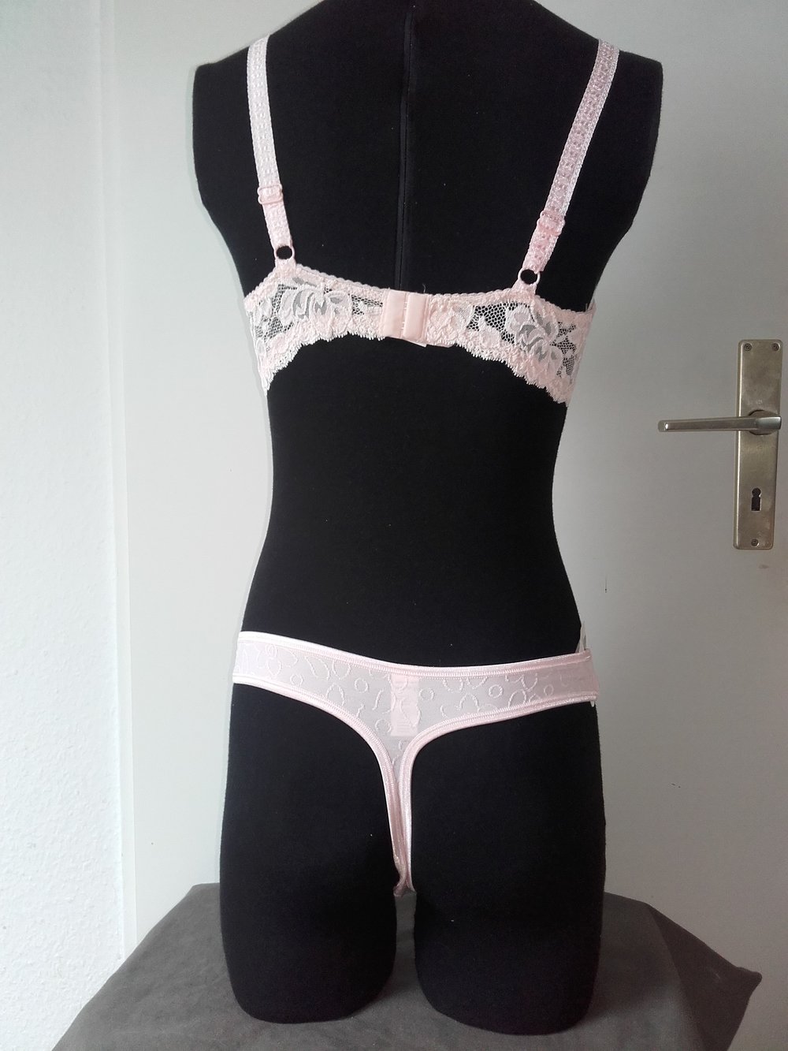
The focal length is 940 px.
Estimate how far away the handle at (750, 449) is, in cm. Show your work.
Edge pixels: (741, 341), (737, 550)
Physical size ≈ 21.4 cm
Size in pixels = √((741 − 737)² + (550 − 341)²) = 209 px
Distance from the camera = focal length × physical size / size in pixels = 940 × 21.4 / 209 = 96.2 cm
